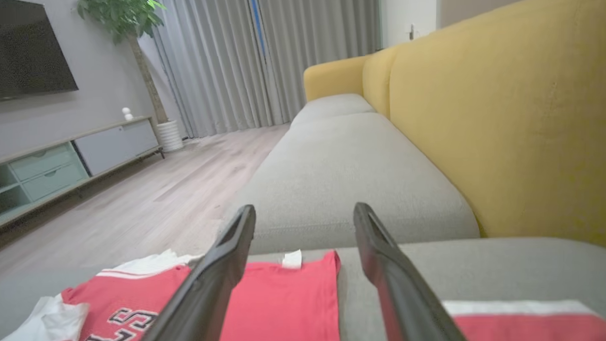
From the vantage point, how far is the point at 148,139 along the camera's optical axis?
2.68 meters

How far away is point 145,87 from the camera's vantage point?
3.17 meters

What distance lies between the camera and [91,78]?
2472mm

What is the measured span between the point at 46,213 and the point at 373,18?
3.83 m

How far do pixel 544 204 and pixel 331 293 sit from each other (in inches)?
15.00

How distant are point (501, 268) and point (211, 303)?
0.34m

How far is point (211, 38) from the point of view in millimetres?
3408

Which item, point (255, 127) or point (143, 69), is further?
point (255, 127)

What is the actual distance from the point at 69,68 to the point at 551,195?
3.33 metres

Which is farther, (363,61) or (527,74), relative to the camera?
(363,61)

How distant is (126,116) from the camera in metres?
2.69

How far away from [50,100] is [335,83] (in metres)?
2.56

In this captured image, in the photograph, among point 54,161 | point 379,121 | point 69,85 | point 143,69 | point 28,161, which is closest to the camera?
point 379,121

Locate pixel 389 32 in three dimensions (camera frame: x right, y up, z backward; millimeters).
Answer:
(882, 1410, -2628)

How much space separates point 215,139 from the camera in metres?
3.48

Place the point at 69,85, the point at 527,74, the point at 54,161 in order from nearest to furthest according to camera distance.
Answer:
1. the point at 527,74
2. the point at 54,161
3. the point at 69,85

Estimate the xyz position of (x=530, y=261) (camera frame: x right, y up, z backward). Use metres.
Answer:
(0.277, -0.110, -0.283)

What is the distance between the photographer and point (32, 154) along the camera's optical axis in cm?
160.7

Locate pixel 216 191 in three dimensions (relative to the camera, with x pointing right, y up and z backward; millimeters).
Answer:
(-590, -140, -1664)

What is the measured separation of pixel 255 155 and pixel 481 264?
212.9 centimetres

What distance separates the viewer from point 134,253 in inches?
43.22

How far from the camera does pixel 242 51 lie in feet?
11.21
